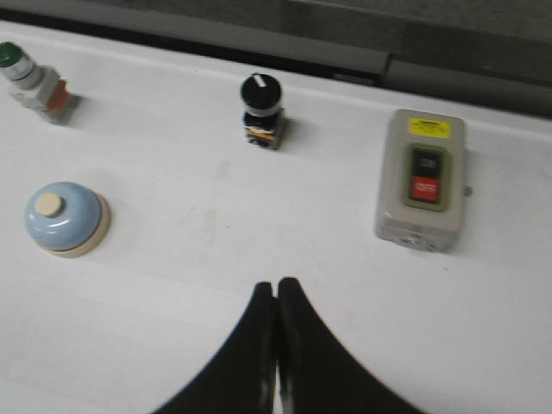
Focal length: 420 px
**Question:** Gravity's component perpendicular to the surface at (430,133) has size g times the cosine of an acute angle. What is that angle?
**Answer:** 2 deg

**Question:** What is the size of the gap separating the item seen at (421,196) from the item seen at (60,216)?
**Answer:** 9 in

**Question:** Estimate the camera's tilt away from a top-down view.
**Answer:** 22 deg

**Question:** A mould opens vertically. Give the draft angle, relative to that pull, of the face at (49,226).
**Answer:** 63 deg

